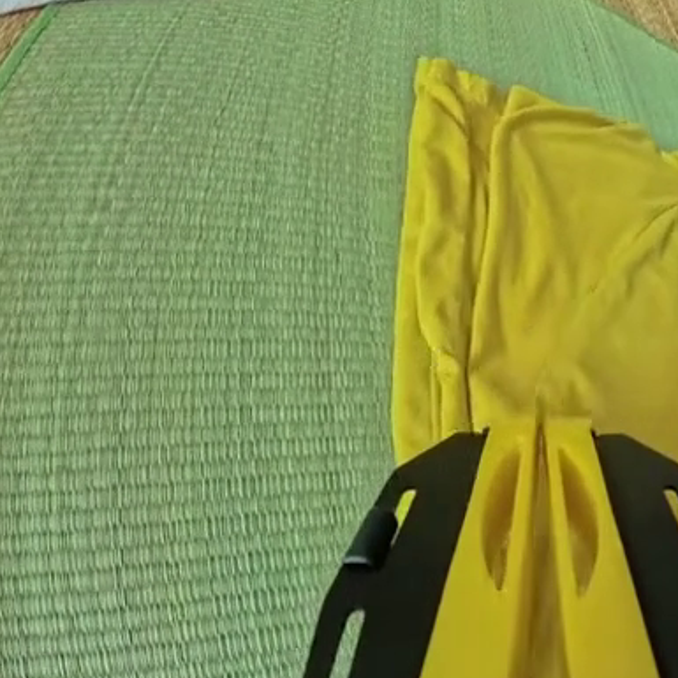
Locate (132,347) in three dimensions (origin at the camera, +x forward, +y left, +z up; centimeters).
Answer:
(22.7, 9.4, -0.1)

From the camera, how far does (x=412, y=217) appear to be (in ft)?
0.930

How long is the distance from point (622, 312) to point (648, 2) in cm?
66.1

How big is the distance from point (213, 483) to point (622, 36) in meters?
0.638

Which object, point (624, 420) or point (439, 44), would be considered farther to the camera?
point (439, 44)

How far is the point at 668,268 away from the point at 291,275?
10.27 inches

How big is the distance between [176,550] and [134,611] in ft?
0.100

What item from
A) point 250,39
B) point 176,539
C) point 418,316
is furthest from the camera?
point 250,39

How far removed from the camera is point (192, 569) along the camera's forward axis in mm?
190

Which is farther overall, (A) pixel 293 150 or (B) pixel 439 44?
(B) pixel 439 44

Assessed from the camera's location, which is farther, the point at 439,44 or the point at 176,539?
the point at 439,44

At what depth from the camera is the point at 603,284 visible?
282 millimetres

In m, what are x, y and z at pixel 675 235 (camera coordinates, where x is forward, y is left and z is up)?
(0.320, -0.247, 0.092)

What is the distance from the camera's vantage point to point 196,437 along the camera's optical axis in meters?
0.215

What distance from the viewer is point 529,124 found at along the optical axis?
0.334 m

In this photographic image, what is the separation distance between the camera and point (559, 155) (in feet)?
1.071

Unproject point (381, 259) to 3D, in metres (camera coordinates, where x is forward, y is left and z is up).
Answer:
(0.275, -0.022, 0.043)

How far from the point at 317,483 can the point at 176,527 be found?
0.063 m

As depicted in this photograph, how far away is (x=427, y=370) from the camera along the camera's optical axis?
23.8 centimetres

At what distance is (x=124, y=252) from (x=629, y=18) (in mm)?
668

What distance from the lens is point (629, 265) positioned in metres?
0.291

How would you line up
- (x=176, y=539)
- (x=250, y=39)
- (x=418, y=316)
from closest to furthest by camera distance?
(x=176, y=539) < (x=418, y=316) < (x=250, y=39)

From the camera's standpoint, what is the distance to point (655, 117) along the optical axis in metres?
0.431
